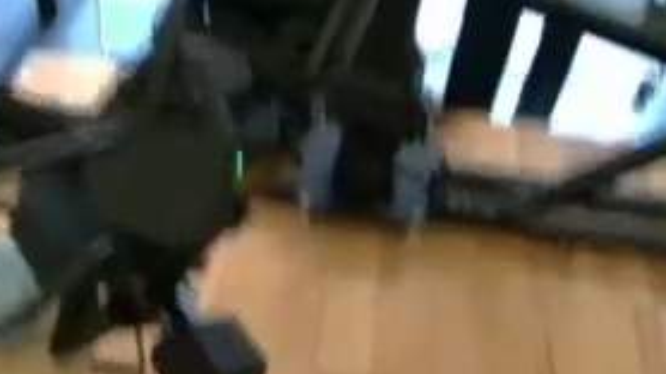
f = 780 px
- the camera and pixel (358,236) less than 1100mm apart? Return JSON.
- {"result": true}
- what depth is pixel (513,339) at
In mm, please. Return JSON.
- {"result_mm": 672}
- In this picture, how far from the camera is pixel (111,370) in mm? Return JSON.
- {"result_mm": 602}
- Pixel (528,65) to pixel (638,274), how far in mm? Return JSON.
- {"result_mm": 414}
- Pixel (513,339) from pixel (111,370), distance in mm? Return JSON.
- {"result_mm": 343}
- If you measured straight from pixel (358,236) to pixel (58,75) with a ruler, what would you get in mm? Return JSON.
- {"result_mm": 380}
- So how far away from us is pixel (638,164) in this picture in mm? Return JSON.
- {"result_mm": 685}
